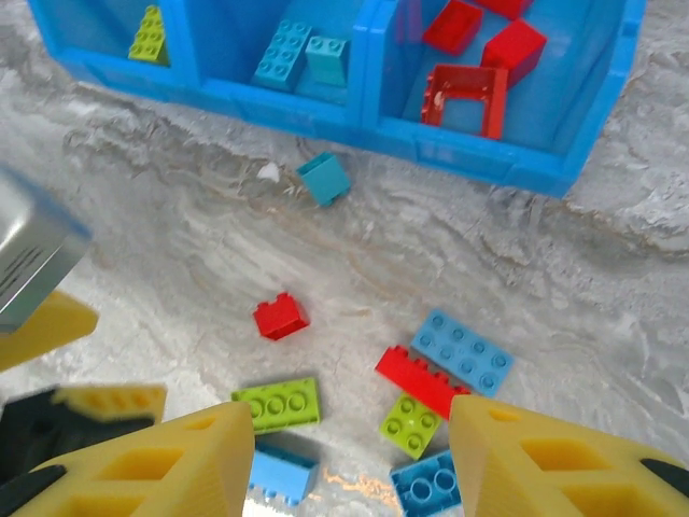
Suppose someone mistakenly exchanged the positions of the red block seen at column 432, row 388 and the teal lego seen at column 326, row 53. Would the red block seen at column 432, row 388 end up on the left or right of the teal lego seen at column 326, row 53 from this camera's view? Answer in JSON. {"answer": "left"}
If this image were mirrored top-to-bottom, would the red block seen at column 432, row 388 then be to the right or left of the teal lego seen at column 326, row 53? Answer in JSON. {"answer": "right"}
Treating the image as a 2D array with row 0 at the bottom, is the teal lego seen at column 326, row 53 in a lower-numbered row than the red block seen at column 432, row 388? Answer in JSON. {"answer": "no"}
